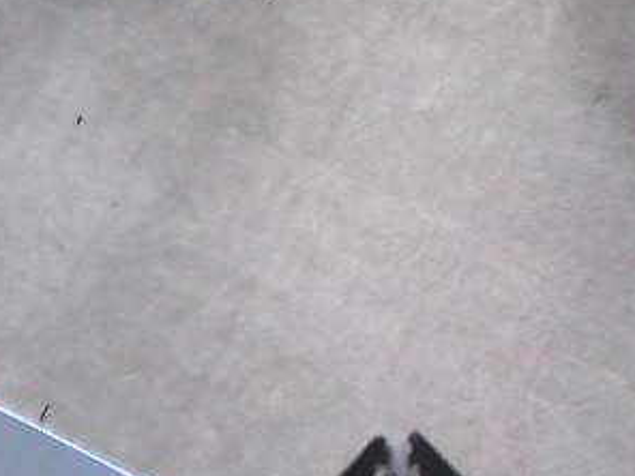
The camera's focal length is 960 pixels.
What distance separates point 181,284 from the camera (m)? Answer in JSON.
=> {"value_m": 0.489}
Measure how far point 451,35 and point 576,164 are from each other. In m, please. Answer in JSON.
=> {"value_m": 0.093}
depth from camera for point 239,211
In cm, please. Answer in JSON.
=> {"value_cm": 49.0}
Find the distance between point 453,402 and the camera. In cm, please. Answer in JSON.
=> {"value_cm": 42.8}
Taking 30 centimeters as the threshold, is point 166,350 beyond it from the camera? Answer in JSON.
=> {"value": true}
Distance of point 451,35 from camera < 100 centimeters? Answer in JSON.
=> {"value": true}
